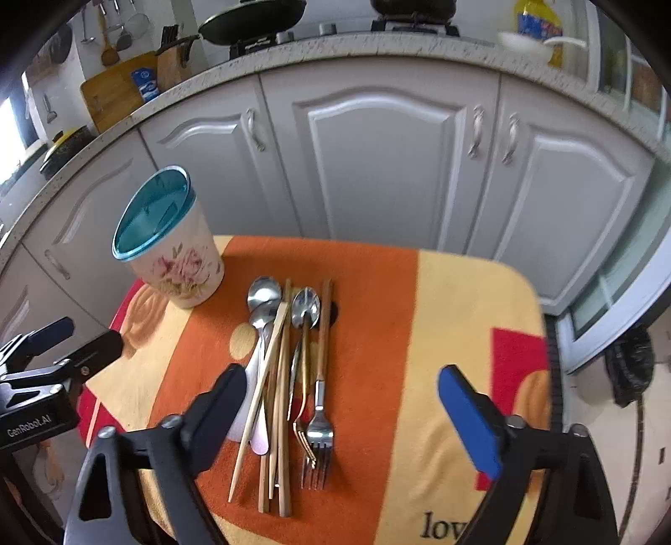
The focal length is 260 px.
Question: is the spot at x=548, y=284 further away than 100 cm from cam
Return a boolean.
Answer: False

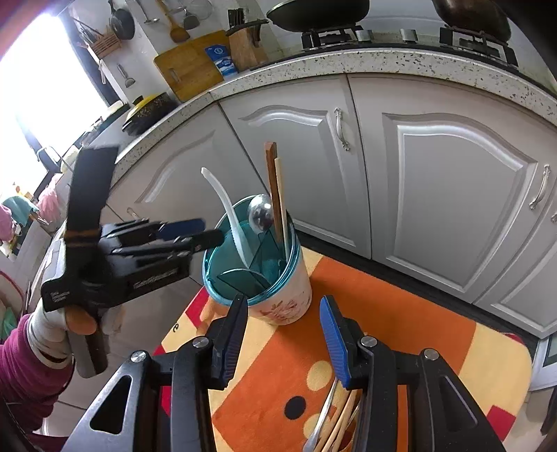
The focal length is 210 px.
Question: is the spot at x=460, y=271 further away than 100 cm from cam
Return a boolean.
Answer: False

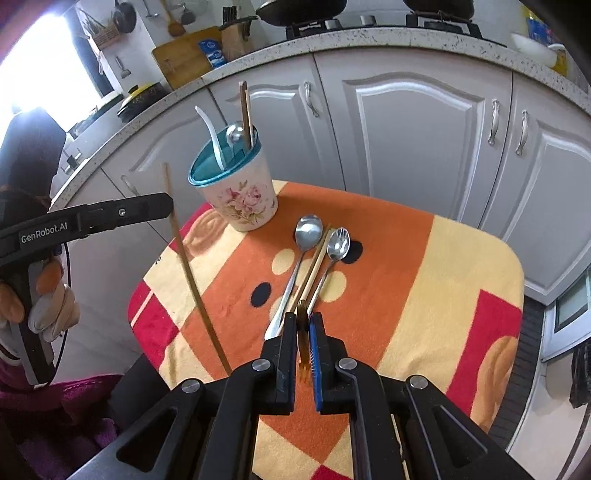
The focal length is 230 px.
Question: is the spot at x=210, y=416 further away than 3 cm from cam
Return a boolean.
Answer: True

